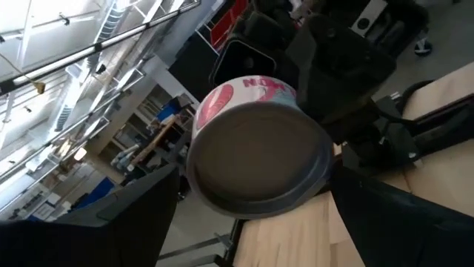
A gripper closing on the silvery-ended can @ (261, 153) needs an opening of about 55 millimeters.
